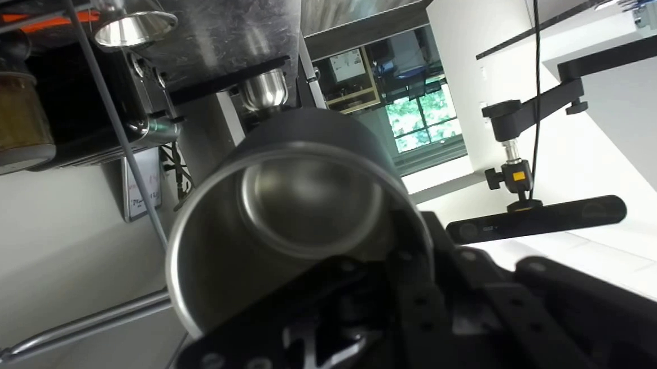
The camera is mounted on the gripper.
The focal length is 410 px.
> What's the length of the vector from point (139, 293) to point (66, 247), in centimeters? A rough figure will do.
29 centimeters
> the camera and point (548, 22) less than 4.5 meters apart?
yes
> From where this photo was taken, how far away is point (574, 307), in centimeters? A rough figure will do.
11 centimeters
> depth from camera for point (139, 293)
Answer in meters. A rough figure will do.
1.09 meters
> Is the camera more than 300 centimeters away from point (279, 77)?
no
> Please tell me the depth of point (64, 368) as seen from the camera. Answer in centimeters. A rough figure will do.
71 centimeters
